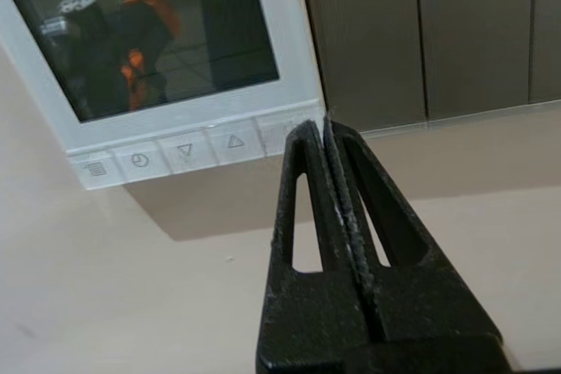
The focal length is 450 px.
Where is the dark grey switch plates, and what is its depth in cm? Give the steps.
Position in the image: (475, 14)
Endpoints: (420, 14), (530, 14)
Size in pixels = 530 - 420 = 110 px
Actual size: about 2.7 cm
Distance from the camera = focal length * actual size / size in pixels = 450 * 2.7 / 110 = 11.0 cm
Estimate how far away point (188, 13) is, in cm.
11.3
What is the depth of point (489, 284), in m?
0.184
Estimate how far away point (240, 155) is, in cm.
13.4
